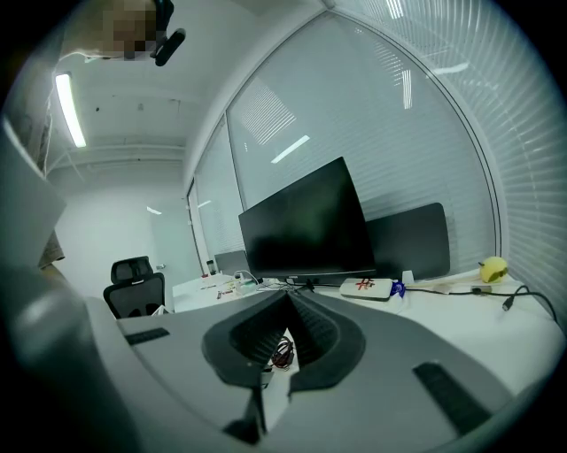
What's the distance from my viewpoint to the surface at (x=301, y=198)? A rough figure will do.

Somewhere near 0.46 m.

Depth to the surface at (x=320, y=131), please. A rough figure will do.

0.53 m.

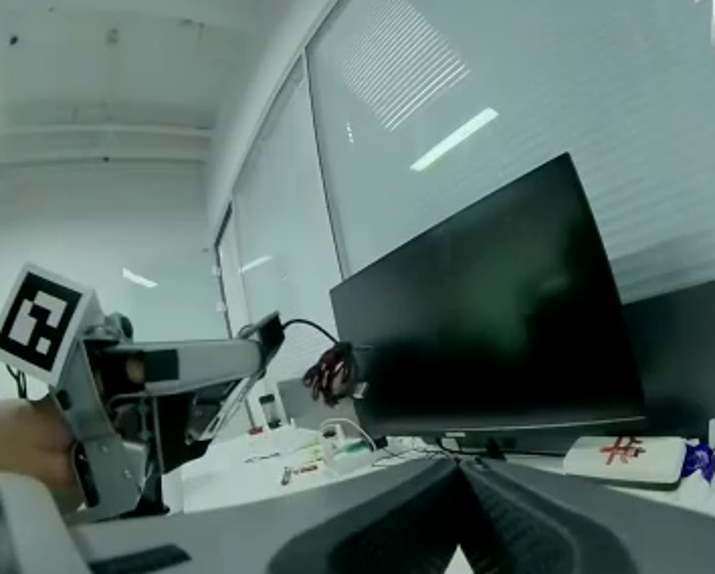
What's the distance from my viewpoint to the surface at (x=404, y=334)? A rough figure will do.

Somewhere near 0.56 m.

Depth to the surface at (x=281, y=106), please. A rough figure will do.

1.52 m.

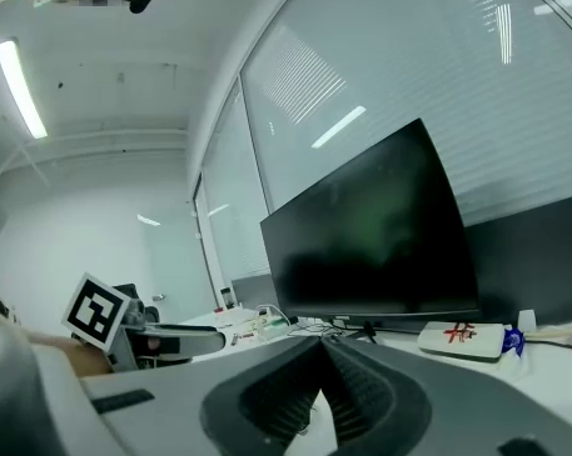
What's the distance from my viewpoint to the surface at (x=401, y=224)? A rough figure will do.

Somewhere near 0.30 m.

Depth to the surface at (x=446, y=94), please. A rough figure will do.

0.30 m.

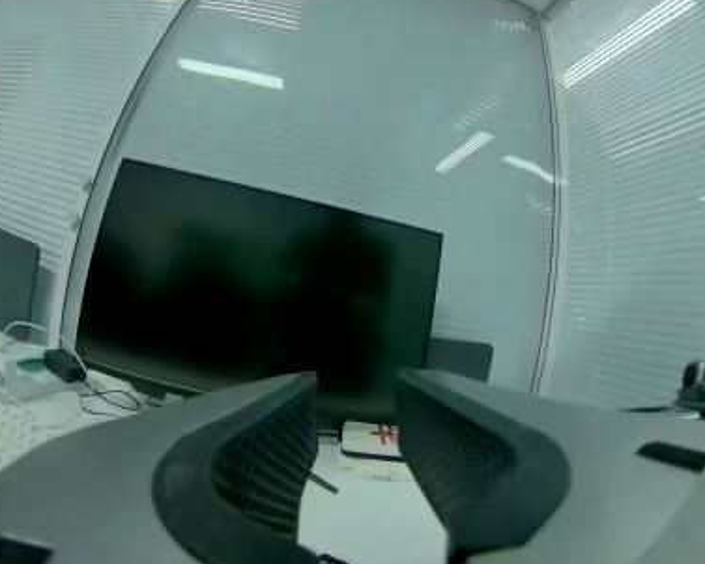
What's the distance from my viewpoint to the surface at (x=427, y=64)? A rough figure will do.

Somewhere near 0.68 m.

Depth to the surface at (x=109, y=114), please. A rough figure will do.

0.49 m.

